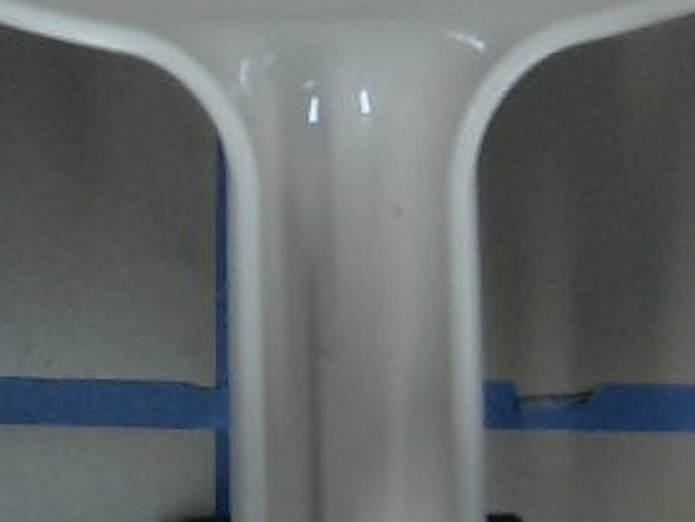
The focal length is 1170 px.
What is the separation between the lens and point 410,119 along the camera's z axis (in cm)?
14.3

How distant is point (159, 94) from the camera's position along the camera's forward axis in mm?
220

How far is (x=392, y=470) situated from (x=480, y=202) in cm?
9.6

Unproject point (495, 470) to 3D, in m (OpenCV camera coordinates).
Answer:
(0.029, 0.042, 0.241)

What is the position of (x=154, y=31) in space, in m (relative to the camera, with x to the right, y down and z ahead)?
(-0.024, -0.028, 0.141)

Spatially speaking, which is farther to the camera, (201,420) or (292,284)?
(201,420)

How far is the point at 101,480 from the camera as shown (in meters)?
0.24

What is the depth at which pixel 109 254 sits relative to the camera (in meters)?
0.23

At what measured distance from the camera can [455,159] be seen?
0.467 ft

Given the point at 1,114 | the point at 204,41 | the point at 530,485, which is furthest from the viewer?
the point at 530,485

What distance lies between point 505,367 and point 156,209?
7.6 cm

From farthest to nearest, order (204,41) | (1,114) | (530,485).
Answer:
(530,485)
(1,114)
(204,41)

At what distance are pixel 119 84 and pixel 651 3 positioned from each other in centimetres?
10.8

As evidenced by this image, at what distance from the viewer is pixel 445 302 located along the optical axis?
0.14m

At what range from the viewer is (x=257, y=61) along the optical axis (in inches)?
5.61

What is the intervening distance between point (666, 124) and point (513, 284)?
4.2cm

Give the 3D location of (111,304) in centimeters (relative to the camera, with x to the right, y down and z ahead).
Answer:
(-4.7, 0.9, 23.0)

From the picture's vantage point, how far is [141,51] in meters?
0.14

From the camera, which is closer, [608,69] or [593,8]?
[593,8]

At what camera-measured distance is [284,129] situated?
0.467 ft

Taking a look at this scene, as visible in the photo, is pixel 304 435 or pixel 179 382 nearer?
pixel 304 435

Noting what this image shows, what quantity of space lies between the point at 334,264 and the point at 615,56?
0.10 metres

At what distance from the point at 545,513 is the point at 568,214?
0.202 feet
